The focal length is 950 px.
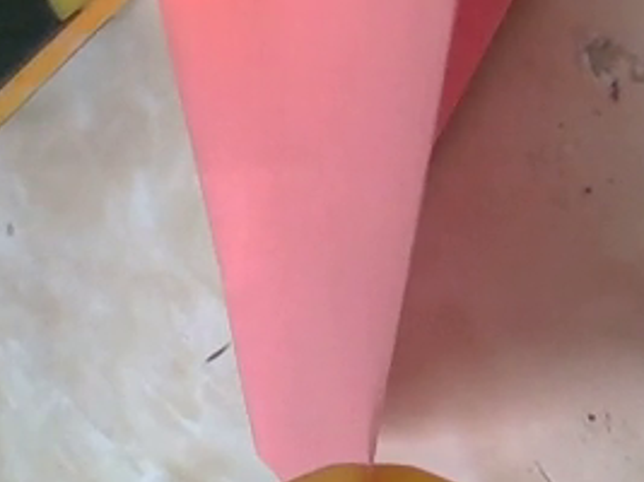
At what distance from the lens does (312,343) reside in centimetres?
15.3

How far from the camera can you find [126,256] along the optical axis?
19.5 centimetres

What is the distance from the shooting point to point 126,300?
20.1 centimetres

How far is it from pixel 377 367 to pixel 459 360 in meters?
0.017

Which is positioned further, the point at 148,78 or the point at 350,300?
the point at 148,78

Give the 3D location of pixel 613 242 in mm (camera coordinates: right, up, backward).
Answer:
(33, 0, -107)

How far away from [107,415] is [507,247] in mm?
136

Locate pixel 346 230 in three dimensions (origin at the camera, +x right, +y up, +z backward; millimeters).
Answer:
(4, 2, -138)

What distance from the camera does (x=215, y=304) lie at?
0.175 metres

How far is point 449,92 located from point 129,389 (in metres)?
0.124

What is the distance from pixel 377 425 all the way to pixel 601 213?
58 millimetres

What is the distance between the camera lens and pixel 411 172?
126 mm

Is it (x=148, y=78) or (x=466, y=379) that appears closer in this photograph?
(x=466, y=379)

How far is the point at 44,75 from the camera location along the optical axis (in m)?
0.117

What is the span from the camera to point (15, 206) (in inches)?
9.04

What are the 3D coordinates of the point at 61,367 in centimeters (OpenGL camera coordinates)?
(-6.4, -3.1, -23.9)

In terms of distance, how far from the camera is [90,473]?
0.245 m

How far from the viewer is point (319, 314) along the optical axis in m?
0.149

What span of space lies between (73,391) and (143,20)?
0.109 metres
